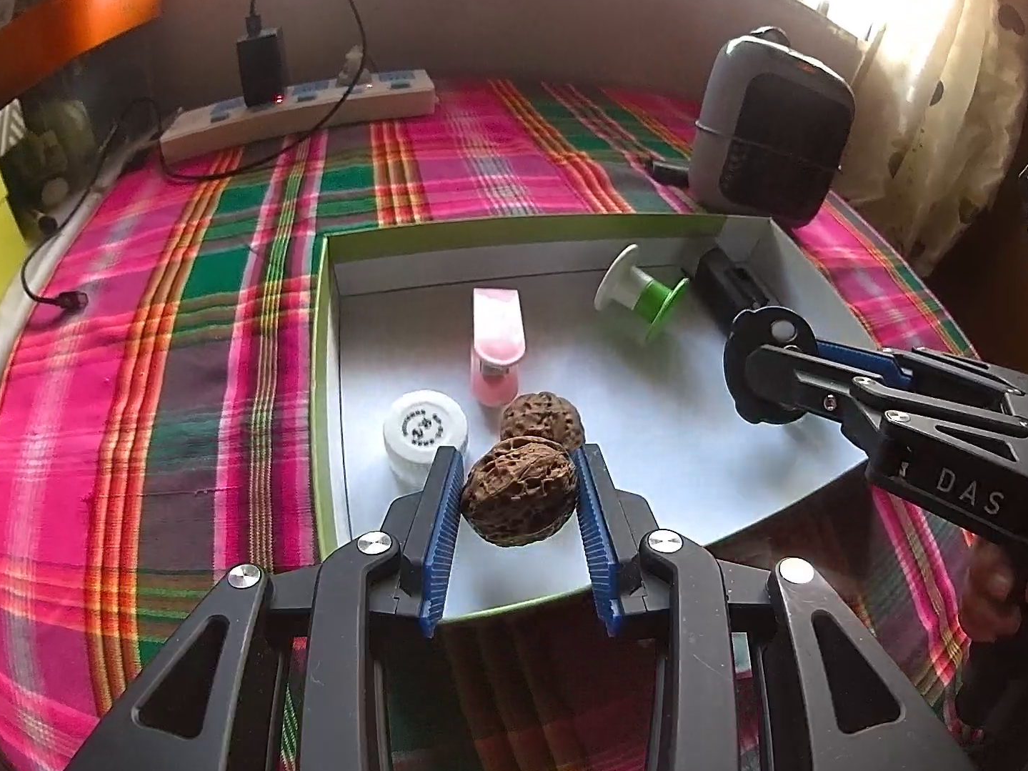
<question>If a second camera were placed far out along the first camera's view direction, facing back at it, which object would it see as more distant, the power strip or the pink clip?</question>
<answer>the pink clip</answer>
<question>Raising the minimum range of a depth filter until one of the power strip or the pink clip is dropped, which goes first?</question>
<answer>the pink clip</answer>
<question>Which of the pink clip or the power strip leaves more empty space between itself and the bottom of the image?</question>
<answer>the power strip</answer>
